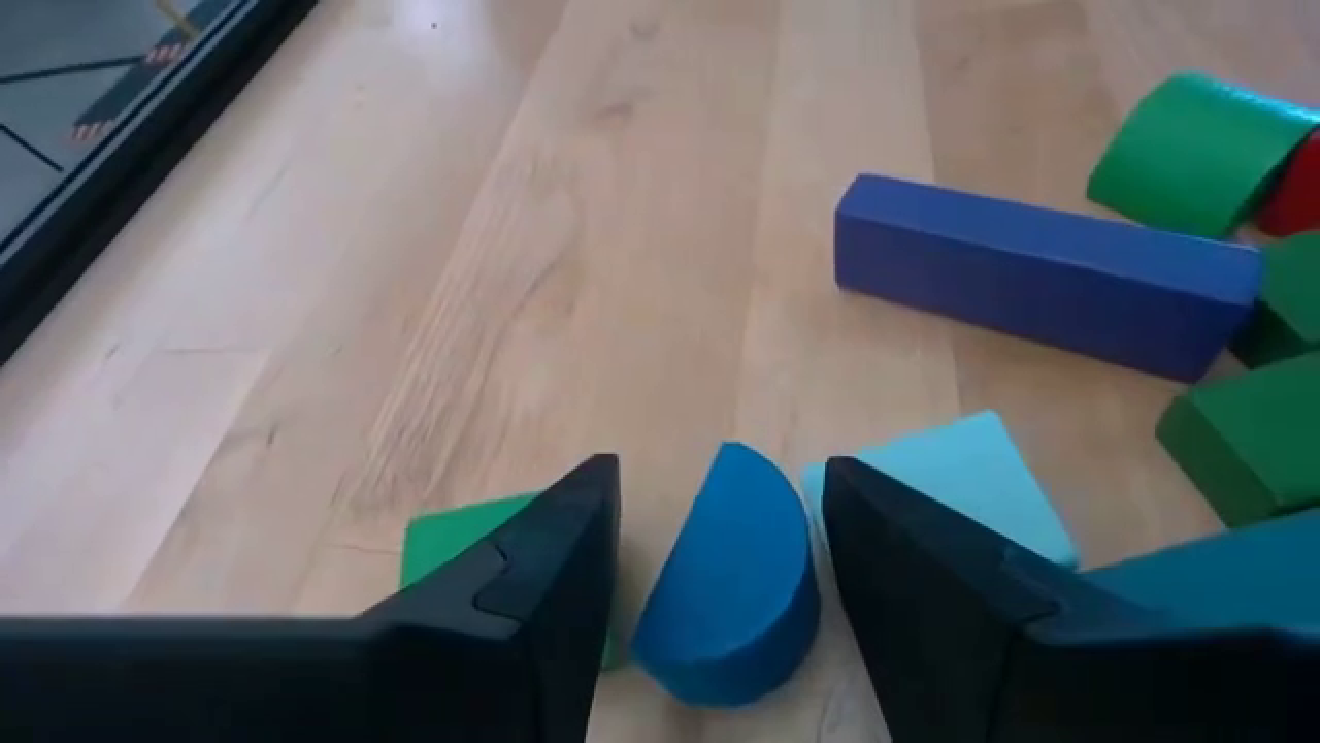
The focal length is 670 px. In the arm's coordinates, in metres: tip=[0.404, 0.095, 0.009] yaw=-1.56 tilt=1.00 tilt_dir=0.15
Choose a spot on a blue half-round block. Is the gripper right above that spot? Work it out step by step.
Blue half-round block: pixel (722, 578)
Going straight down, the gripper lands at: (727, 495)
Offset right in the picture ≈ -0.001 m
Offset up in the picture ≈ -0.015 m
Picture right, in the arm's axes = (cos(yaw), sin(yaw)) = (cos(-1.56), sin(-1.56)) = (0.011, -1.000)
Picture up, in the arm's axes = (-sin(yaw), cos(yaw)) = (1.000, 0.011)
Move = offset right × picture right + offset up × picture up = -0.001 × (0.011, -1.000) + (-0.015) × (1.000, 0.011) = (-0.015, 0.001) m
Target = tip + move = (0.404, 0.095) + (-0.015, 0.001) = (0.389, 0.096) m
Length of the move = √((-0.015)² + 0.001²) = 0.015 m
Lined up (within 0.02 m)? 0.015 < 0.02, so yes
